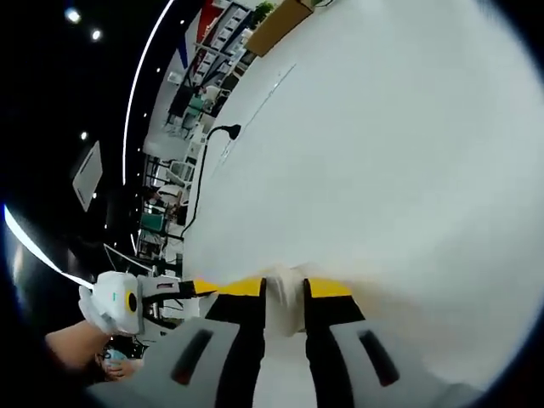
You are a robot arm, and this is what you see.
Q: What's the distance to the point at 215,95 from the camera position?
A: 3880 mm or so.
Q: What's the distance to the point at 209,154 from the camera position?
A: 658 mm or so.
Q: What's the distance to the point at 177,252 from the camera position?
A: 1770 mm or so.
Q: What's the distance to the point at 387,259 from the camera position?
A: 89 mm or so.
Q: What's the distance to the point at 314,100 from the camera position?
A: 189 mm or so.
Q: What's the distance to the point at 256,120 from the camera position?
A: 328 mm or so.
